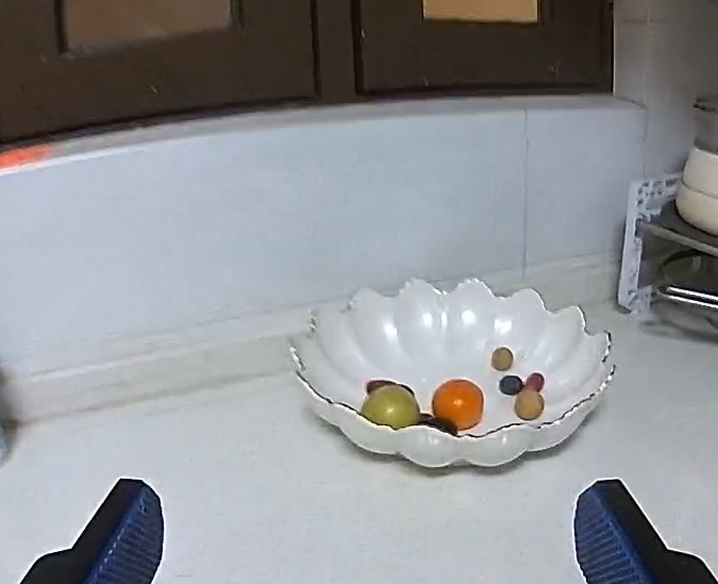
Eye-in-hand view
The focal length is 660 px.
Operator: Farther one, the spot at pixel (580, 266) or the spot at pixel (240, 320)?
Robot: the spot at pixel (580, 266)
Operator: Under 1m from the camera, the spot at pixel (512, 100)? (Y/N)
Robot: Y
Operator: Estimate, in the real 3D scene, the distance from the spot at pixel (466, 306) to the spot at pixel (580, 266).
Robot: roughly 0.196m
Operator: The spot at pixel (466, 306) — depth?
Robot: roughly 0.689m
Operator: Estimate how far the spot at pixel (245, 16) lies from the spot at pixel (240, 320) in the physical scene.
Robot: roughly 0.314m
